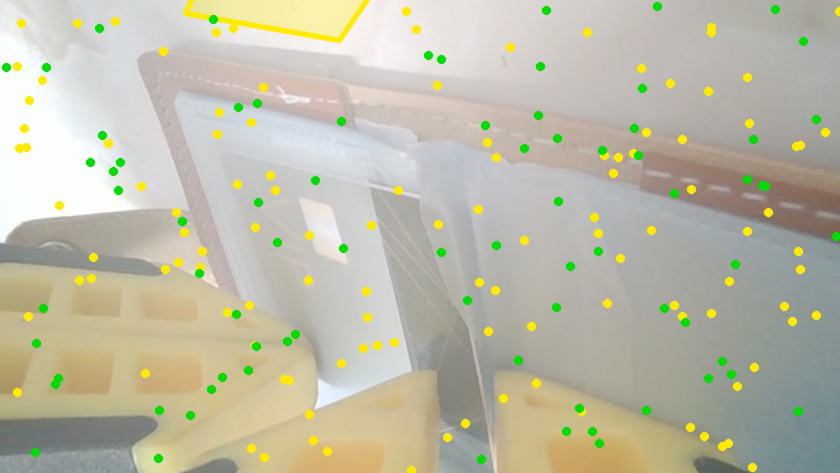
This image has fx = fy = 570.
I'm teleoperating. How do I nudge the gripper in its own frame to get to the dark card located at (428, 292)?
left by 0.006 m, then up by 0.017 m, then forward by 0.005 m
